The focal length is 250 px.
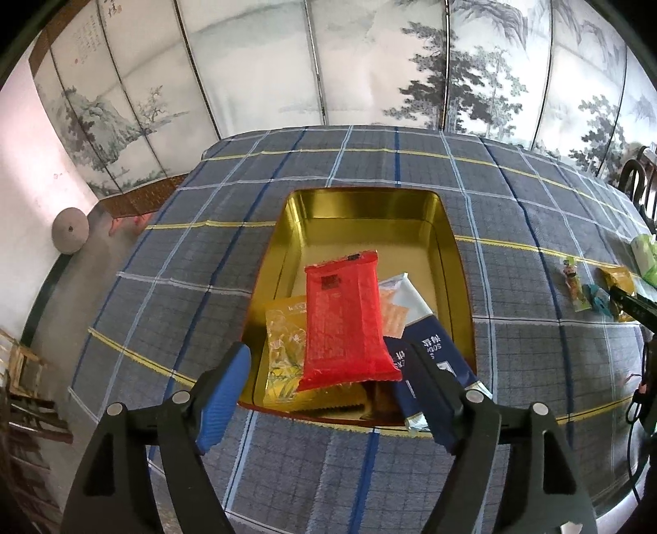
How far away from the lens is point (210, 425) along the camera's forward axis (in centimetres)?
6.5

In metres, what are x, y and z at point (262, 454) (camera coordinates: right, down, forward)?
(-0.055, 0.147, 0.170)

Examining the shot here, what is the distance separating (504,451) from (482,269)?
7.69 inches

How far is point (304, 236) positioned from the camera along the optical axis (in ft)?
1.010

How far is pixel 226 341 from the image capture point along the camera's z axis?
0.235 metres

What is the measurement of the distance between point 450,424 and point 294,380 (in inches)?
4.93

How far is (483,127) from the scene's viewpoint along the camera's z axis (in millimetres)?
761

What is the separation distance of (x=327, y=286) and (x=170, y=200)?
42.6 cm

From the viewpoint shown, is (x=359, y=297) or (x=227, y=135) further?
(x=227, y=135)

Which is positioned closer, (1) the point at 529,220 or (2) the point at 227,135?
(1) the point at 529,220

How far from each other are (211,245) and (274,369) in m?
0.223

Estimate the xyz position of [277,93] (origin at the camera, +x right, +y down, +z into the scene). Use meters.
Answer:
(-0.205, -0.764, 0.818)

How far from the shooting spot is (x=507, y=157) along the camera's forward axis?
0.393 m

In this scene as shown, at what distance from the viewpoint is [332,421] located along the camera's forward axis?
149 mm

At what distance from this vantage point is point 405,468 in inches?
5.99

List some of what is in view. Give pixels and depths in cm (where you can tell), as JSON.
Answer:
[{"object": "red packet", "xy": [345, 320], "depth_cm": 16.4}, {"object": "yellow packet", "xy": [283, 340], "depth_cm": 18.0}, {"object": "navy cracker packet", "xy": [435, 349]}, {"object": "gold tin", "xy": [361, 197], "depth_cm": 28.5}]

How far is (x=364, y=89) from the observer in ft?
2.530

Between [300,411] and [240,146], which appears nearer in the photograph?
[300,411]
